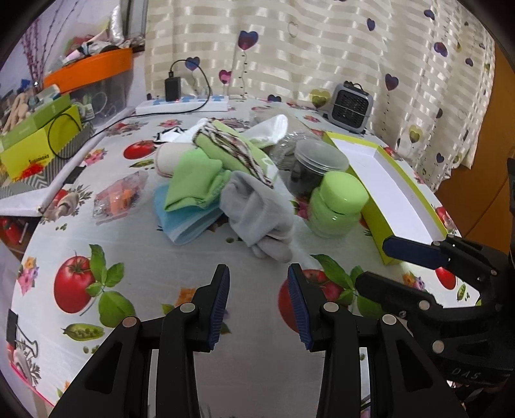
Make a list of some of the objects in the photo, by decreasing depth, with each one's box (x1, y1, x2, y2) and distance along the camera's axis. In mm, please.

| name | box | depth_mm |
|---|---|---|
| gray portable fan | [318, 81, 373, 133] | 453 |
| white power strip | [136, 95, 229, 115] | 436 |
| black power adapter | [164, 71, 181, 102] | 390 |
| green cloth | [194, 120, 269, 174] | 215 |
| clear plastic container | [286, 139, 349, 200] | 211 |
| small plastic bag | [93, 170, 148, 222] | 186 |
| green lidded jar | [308, 171, 369, 238] | 180 |
| green cloth | [164, 149, 231, 212] | 176 |
| blue cloth | [154, 185, 223, 245] | 176 |
| gray cloth | [220, 171, 295, 263] | 162 |

